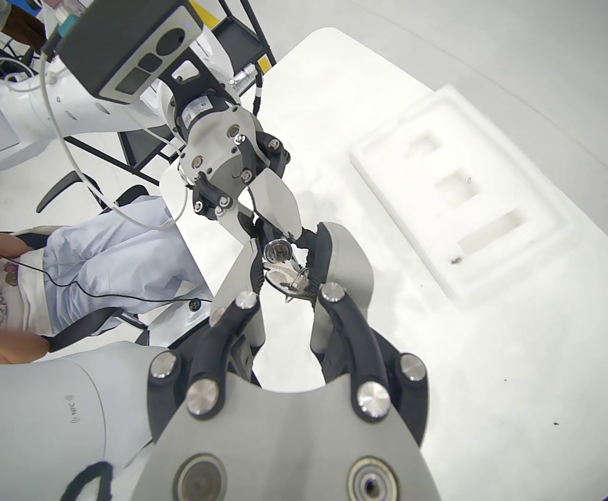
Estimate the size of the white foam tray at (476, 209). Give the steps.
True span ≈ 32.9 cm
Opposite edges: (407, 110), (524, 274)
Apparent span = √((524 − 407)² + (274 − 110)²) = 201 px
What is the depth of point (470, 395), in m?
0.314
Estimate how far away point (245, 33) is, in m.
0.918
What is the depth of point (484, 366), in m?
0.316
